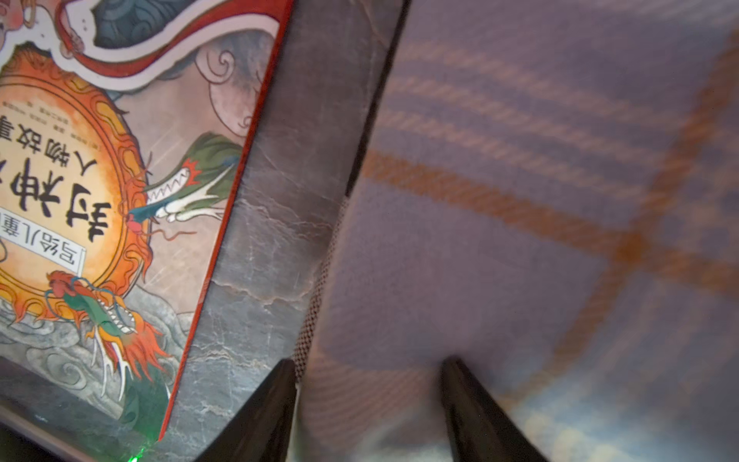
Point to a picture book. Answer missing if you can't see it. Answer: (100, 160)
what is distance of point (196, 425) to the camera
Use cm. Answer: Roughly 12.9 centimetres.
